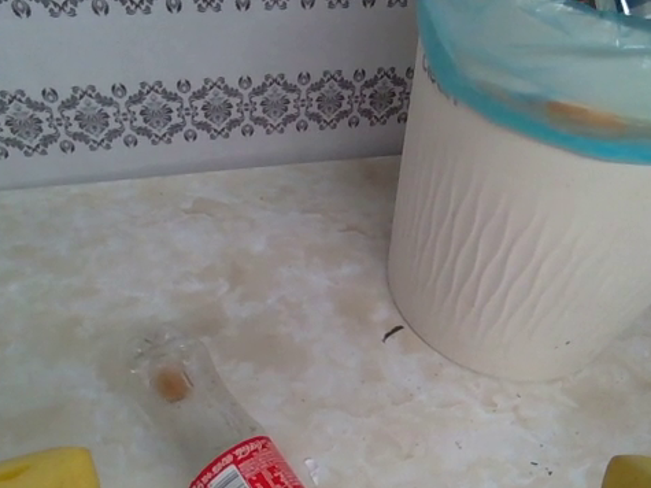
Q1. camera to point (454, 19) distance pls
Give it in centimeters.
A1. 27.4

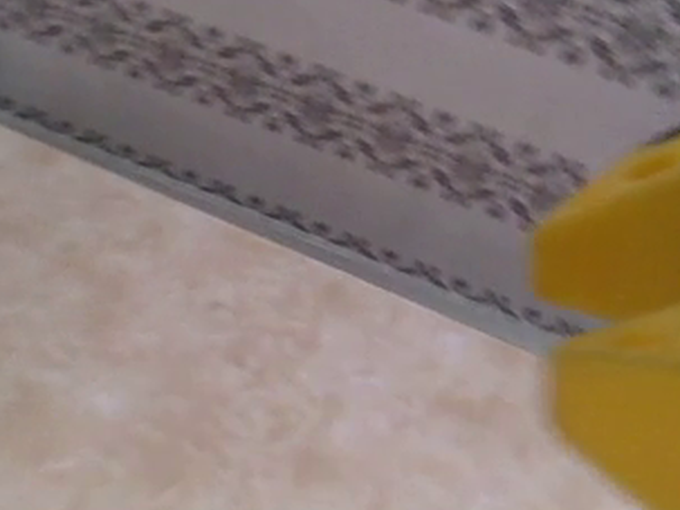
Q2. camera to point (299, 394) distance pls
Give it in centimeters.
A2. 56.2

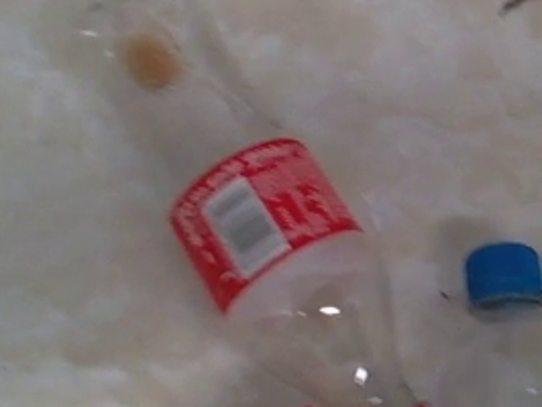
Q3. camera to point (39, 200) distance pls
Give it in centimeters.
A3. 36.3

